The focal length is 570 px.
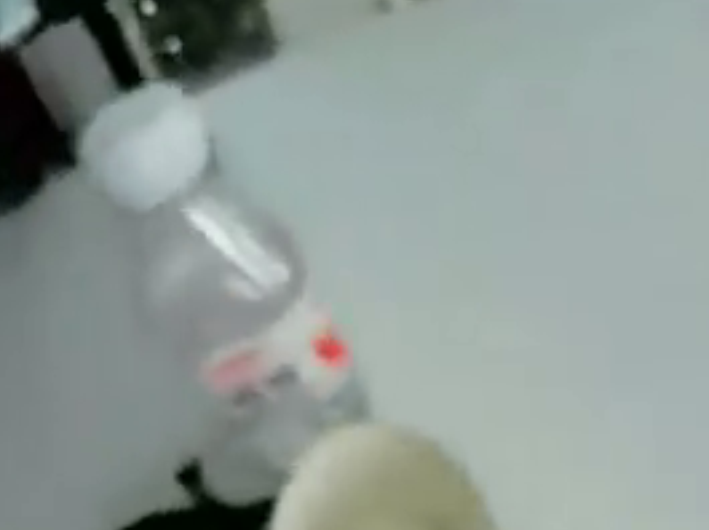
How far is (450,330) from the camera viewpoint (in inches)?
11.06

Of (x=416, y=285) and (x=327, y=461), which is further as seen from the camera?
(x=416, y=285)

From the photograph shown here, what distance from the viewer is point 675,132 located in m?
0.340

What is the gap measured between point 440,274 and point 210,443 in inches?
5.94

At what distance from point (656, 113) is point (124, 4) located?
159.8 centimetres

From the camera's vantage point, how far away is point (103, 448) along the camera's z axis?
0.284 m

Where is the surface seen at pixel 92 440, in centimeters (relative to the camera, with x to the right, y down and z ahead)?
(-15.2, 9.6, 28.9)

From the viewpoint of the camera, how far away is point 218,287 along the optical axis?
6.08 inches

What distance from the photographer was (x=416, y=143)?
0.385 metres

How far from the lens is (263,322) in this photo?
0.163 meters

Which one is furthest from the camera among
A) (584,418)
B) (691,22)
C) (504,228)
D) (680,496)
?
(691,22)

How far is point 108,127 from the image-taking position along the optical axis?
13.4 centimetres

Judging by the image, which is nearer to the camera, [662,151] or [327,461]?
[327,461]

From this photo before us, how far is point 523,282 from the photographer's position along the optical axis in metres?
0.289

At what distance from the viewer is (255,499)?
9.68 inches

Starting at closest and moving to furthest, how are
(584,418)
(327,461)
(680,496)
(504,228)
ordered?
(327,461) < (680,496) < (584,418) < (504,228)

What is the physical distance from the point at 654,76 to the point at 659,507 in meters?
0.333

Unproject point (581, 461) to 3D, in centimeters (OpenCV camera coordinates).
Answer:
(9.7, 8.5, 22.1)

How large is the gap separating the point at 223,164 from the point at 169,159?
300 mm

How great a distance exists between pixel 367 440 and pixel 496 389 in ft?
0.344

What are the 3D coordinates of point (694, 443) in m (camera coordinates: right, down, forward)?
(0.149, 0.078, 0.211)

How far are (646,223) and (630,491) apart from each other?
0.159 m

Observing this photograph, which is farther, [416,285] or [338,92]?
[338,92]
